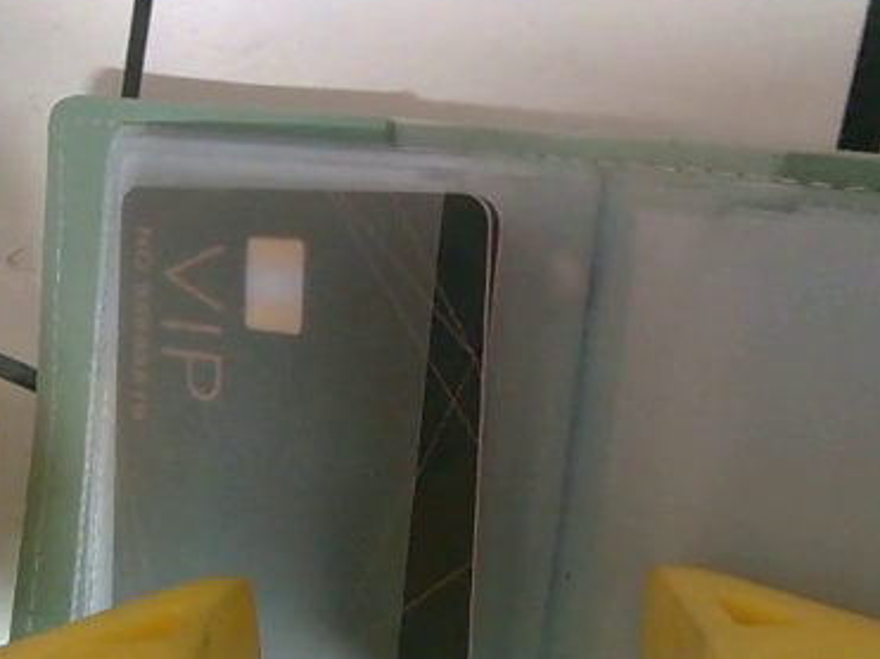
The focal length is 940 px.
The z-distance from the camera to the card holder at (x=807, y=413) is 88 mm.
In the camera picture, the jaws need to travel toward the card holder at (x=807, y=413) by going up.
Relative to the jaws, the side-to-side position of the card holder at (x=807, y=413) is 34 mm to the right.
